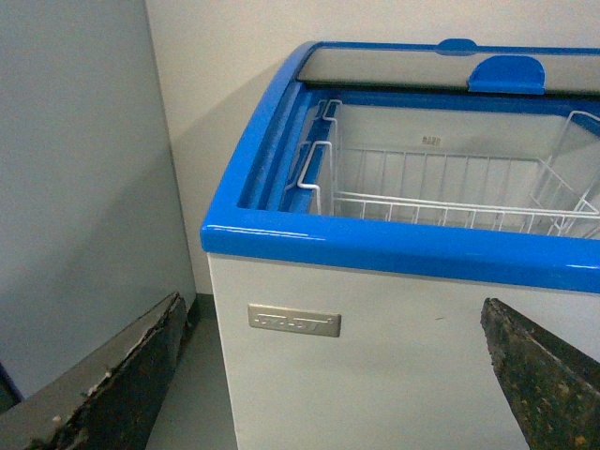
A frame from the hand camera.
Please report how much more distance separates the camera from the spot at (x=276, y=76) than from the spot at (x=238, y=389). A rough figure will do. -> about 5 inches
Next: the spot at (x=254, y=387) or the spot at (x=345, y=333), which is closer to the camera? -> the spot at (x=345, y=333)
Is the spot at (x=127, y=427) more in the foreground than the spot at (x=408, y=241)? -> yes
Please report the distance between the lens and the spot at (x=365, y=157). A rough figure will do. -> about 30 inches
The spot at (x=276, y=76) and the spot at (x=365, y=157): distance? A rough figure will do. -> about 13 inches
The spot at (x=238, y=389) to the spot at (x=345, y=333), how far? A rough figure will do. -> about 5 inches
How distant is the spot at (x=254, y=387) from the spot at (x=127, y=427)? A rough figure will do. -> about 11 inches
